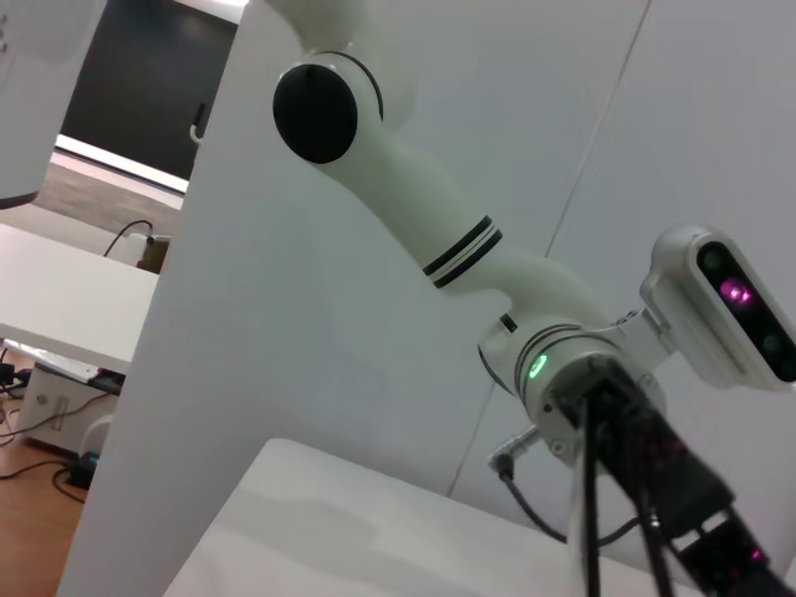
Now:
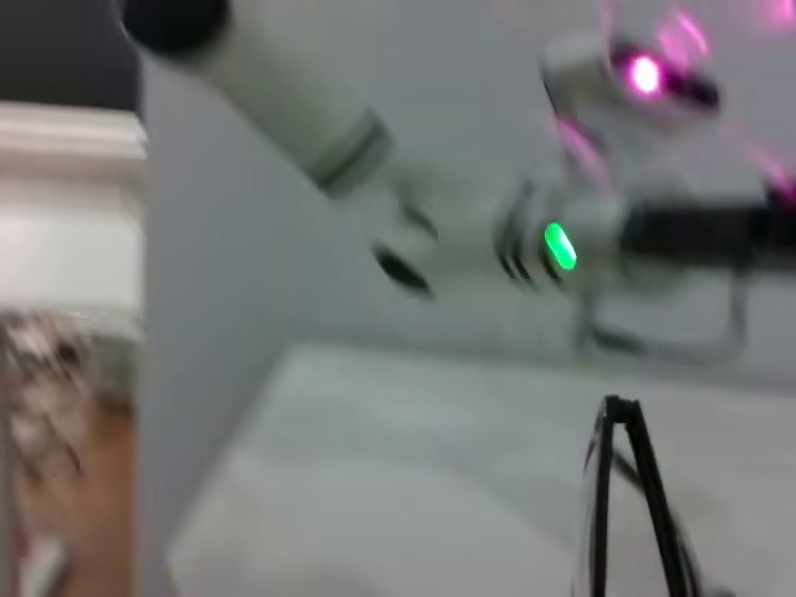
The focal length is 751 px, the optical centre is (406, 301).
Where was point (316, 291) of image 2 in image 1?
[298, 348]
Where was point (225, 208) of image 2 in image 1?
[238, 251]
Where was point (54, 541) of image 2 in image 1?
out of view
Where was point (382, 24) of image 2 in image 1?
[425, 133]
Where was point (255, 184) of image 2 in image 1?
[272, 237]
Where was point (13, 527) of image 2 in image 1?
out of view
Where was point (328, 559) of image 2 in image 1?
out of view
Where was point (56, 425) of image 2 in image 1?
out of view
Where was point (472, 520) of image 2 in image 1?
out of view
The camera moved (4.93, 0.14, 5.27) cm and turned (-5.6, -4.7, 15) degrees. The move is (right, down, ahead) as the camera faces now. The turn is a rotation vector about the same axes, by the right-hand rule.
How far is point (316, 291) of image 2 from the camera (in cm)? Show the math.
In image 1: (298, 348)
Lens distortion: small
Corrected for the turn = (298, 348) rotated by (5.6, 4.7, -15) degrees = (366, 293)
Disparity in x = 366 - 316 = 50 px
Pixels from centre = 366 - 406 = -40 px
Depth = (focal length · move right - pixels from centre · move ahead) / disparity = (751 · 4.93 - (-40) · 5.27) / 50 = (3702.43 - (-210.8)) / 50 = 3913.23 / 50 = 78.3 cm
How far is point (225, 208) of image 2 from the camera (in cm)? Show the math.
In image 1: (238, 251)
Lens distortion: small
Corrected for the turn = (238, 251) rotated by (5.6, 4.7, -15) degrees = (283, 216)
Disparity in x = 283 - 225 = 58 px
Pixels from centre = 283 - 406 = -123 px
Depth = (focal length · move right - pixels from centre · move ahead) / disparity = (751 · 4.93 - (-123) · 5.27) / 58 = (3702.43 - (-648.21)) / 58 = 4350.64 / 58 = 75.0 cm
